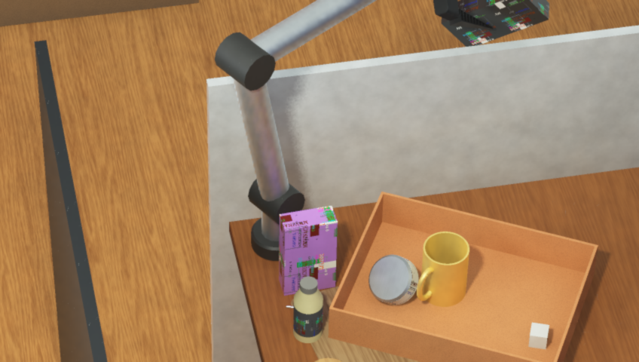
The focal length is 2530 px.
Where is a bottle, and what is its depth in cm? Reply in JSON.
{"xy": [307, 311], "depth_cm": 433.4}
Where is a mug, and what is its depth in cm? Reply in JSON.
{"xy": [444, 269], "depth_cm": 438.6}
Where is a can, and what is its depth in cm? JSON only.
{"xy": [393, 280], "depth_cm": 442.4}
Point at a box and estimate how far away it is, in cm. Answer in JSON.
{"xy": [307, 248], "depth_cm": 439.8}
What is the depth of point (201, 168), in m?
5.763
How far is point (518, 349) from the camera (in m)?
4.386
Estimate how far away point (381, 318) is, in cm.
443.1
